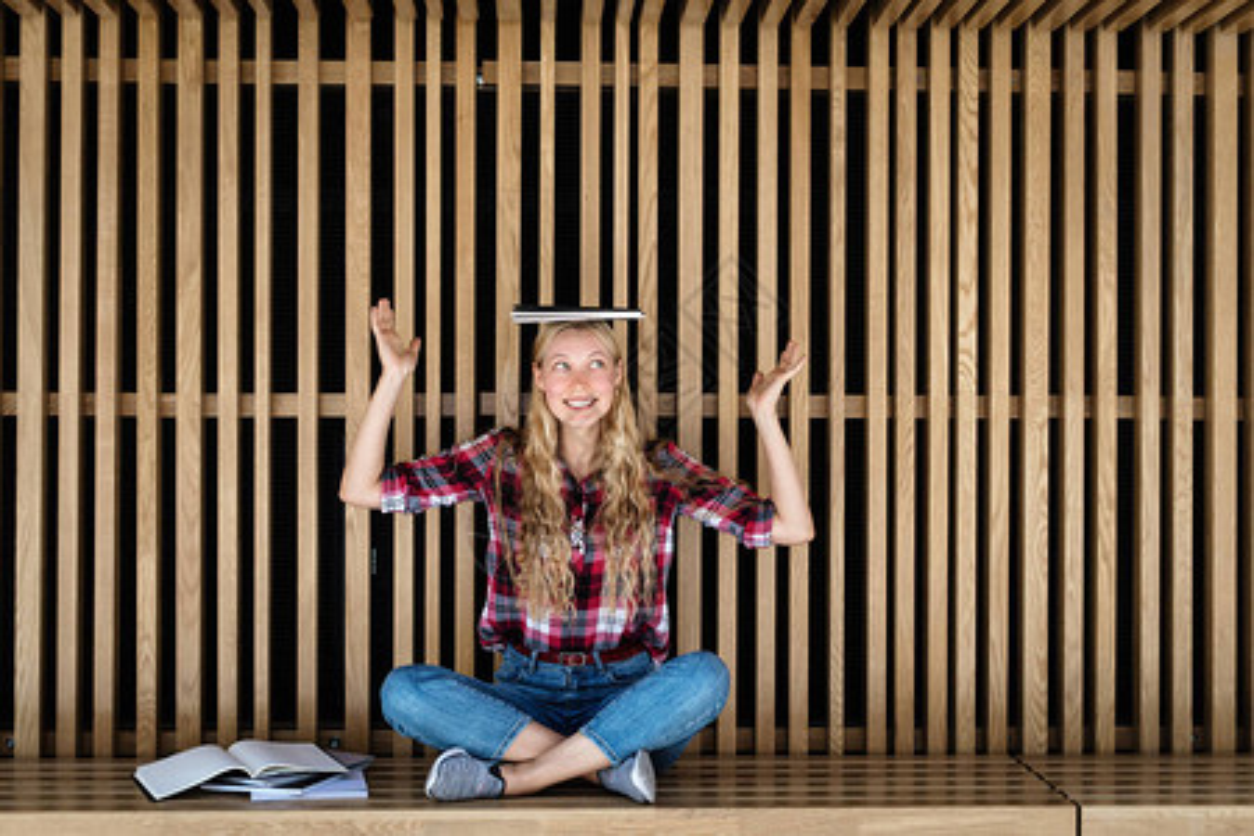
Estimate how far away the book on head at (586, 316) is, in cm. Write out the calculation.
Edge pixels: (510, 315), (645, 315)
Physical size ≈ 33.7 cm
Size in pixels = 645 - 510 = 135 px
Focal length ≈ 1300 px
Depth = focal length * physical size / size in pixels = 1300 * 33.7 / 135 = 324.5 cm
